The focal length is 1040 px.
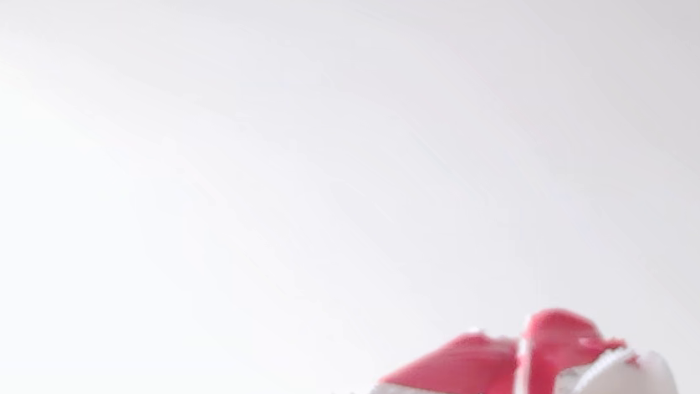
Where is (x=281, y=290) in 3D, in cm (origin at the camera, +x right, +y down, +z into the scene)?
(-5.7, 7.8, 85.3)

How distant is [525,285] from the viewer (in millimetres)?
843

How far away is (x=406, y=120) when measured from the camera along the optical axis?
0.860 metres

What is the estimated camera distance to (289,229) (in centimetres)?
85.8

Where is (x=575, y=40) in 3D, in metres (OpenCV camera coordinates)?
(0.191, -0.133, 0.859)

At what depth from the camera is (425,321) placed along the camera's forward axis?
84.4 centimetres

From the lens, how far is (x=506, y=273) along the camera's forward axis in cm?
84.4

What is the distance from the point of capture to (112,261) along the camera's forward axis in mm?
865

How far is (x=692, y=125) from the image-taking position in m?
0.847

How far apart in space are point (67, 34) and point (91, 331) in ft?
0.861

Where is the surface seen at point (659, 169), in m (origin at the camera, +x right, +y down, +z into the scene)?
(0.260, -0.022, 0.845)

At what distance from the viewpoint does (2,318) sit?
2.843 ft

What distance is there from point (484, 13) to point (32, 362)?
1.641ft

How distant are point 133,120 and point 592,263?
0.407 m

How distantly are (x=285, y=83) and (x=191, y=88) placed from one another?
82 millimetres

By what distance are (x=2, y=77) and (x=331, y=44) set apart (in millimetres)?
304

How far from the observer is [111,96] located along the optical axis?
34.50 inches

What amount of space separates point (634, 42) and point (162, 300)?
18.07 inches
